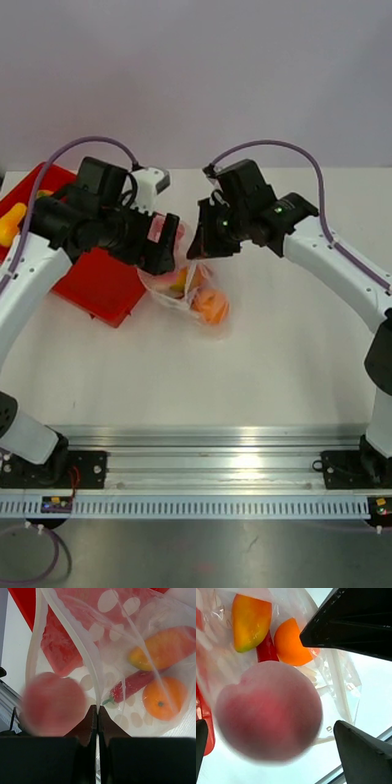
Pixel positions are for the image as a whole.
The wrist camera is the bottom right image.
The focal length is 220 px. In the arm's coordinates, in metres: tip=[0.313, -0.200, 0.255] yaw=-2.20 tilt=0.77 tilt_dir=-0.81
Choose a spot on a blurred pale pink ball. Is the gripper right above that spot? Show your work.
Blurred pale pink ball: pixel (268, 711)
Going straight down, the gripper lands at: (271, 723)
Offset right in the picture ≈ -0.001 m
Offset up in the picture ≈ 0.008 m
Picture right, in the arm's axes = (cos(yaw), sin(yaw)) = (cos(-2.20), sin(-2.20)) = (-0.589, -0.808)
Picture up, in the arm's axes = (-sin(yaw), cos(yaw)) = (0.808, -0.589)
Move = offset right · picture right + offset up · picture up = -0.001 · (-0.589, -0.808) + 0.008 · (0.808, -0.589) = (0.007, -0.004) m
Target = tip + move = (0.313, -0.200) + (0.007, -0.004) = (0.320, -0.204) m
Distance to move = √(0.007² + (-0.004)²) = 0.008 m
Lined up (within 0.02 m)? 0.008 < 0.02, so yes
